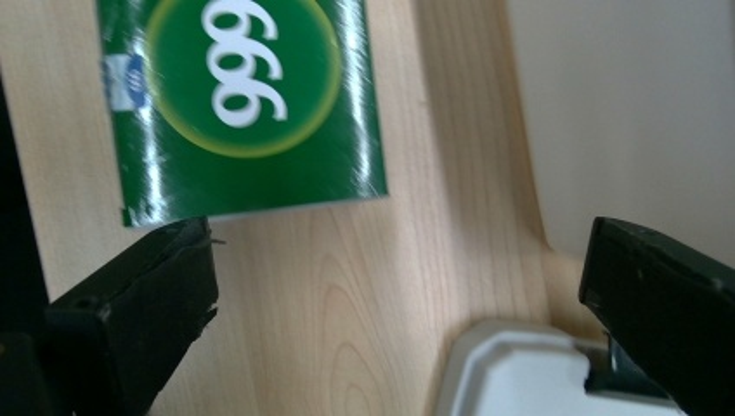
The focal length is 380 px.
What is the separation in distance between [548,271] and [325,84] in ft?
0.519

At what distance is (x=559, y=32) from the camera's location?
142mm

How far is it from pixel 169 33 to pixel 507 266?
0.582 ft

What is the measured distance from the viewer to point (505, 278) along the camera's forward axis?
19.7 cm

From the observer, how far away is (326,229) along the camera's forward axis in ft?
0.606

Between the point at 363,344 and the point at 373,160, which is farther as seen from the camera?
the point at 363,344

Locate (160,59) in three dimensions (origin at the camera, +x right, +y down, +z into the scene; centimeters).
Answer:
(-5.7, -4.1, 10.4)

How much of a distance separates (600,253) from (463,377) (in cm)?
11.9

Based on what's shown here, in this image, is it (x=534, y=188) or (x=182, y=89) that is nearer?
(x=182, y=89)

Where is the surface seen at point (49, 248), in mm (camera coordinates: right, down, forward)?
(-143, 19, 169)

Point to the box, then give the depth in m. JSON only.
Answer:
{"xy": [241, 96], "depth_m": 0.107}

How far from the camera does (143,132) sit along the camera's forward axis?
0.104 m

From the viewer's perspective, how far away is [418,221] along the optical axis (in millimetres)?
191

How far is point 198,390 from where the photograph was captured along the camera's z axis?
177mm

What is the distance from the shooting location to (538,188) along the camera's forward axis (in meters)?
0.193

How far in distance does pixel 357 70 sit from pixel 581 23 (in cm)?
8.3

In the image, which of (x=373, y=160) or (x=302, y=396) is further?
(x=302, y=396)

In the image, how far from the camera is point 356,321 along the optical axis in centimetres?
18.7
